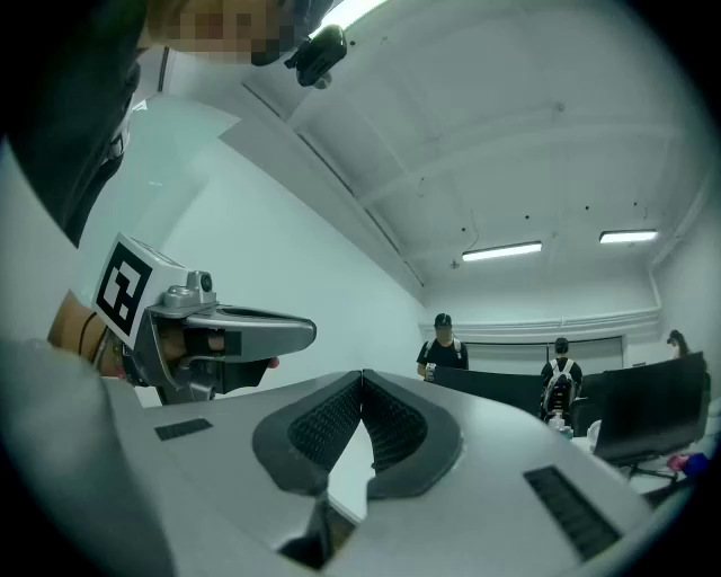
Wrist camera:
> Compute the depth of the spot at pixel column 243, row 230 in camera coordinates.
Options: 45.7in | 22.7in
45.7in
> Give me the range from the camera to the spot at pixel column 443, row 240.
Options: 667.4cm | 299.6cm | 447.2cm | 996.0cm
299.6cm
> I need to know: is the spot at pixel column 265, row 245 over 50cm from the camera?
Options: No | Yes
Yes
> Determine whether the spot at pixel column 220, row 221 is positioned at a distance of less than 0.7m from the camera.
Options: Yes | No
No
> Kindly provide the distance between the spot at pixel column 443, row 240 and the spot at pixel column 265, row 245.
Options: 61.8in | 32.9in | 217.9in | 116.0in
116.0in
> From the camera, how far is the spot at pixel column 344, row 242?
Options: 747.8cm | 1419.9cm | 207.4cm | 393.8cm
207.4cm
